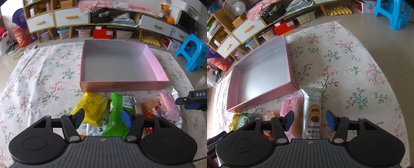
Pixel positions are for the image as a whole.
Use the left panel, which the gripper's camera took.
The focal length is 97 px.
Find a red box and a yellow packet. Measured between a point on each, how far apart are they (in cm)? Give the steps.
Red box: at (102, 33), depth ≈ 95.1 cm
Yellow packet: at (93, 104), depth ≈ 18.7 cm
Gap across the image ≈ 64.3 cm
Depth gap = 95.1 − 18.7 = 76.4 cm
Total distance = √(gap across the image² + depth gap²) = √(64.3² + 76.4²) = 99.9 cm
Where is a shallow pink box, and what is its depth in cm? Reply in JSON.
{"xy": [152, 62], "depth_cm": 30.9}
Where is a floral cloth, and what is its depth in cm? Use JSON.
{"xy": [39, 77], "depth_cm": 25.4}
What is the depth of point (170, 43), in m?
0.97
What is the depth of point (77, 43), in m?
0.37
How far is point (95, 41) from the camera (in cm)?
31.7
